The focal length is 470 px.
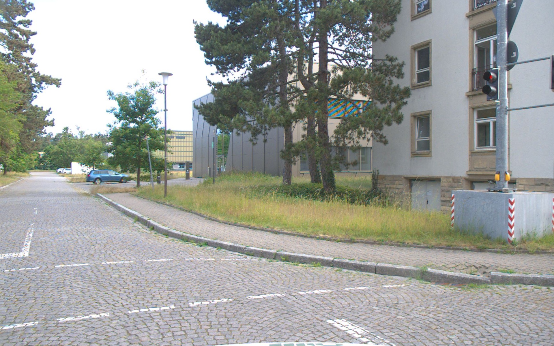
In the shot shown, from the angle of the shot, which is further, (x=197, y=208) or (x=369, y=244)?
(x=197, y=208)

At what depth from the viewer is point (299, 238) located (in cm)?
1049

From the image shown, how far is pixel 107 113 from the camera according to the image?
31534 mm

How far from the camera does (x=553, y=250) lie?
8.40 meters

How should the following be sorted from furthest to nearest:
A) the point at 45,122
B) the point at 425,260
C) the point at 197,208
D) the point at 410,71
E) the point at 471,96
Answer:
the point at 45,122
the point at 410,71
the point at 471,96
the point at 197,208
the point at 425,260

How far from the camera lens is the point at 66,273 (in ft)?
22.9

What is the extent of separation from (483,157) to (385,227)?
13.0 m

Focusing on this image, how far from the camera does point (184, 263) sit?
7.83 m

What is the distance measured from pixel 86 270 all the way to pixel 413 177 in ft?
69.0

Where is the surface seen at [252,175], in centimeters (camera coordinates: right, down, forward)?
(-233, 43, 3751)

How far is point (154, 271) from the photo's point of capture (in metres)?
7.28

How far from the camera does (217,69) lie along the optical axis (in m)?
25.3

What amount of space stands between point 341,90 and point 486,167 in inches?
288

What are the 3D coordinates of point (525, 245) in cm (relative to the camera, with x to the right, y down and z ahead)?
(450, 133, 859)

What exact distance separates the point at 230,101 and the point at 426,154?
1043cm

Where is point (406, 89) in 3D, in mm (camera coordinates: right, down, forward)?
(5894, -3616, 22004)

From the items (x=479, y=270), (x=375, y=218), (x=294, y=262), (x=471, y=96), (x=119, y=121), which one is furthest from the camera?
(x=119, y=121)

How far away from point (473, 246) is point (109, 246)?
23.5 feet

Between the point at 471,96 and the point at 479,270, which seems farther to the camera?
the point at 471,96

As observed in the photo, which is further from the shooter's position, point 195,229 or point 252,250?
point 195,229

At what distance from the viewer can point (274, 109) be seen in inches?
836

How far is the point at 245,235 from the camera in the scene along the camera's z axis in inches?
430

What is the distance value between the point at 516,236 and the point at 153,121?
2766cm
